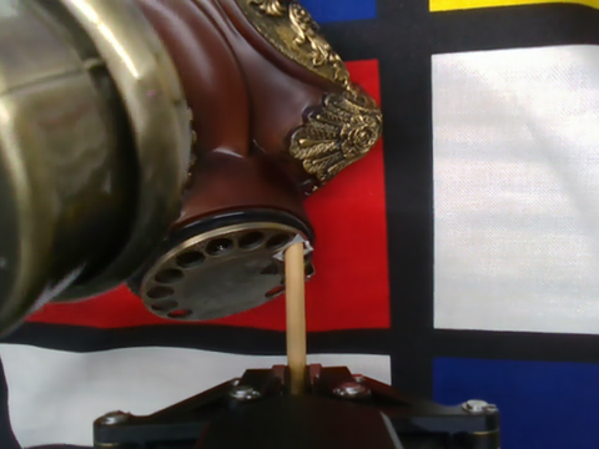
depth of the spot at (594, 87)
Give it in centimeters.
Its depth is about 28.0 cm.
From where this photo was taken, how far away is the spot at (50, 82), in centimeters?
Maybe 6.6 cm.
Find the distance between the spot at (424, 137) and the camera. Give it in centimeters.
Roughly 30.6 cm.
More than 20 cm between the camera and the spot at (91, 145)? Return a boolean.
False
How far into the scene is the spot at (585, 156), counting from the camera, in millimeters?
294 mm, roughly.
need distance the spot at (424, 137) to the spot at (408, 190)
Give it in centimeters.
Around 3.1 cm.
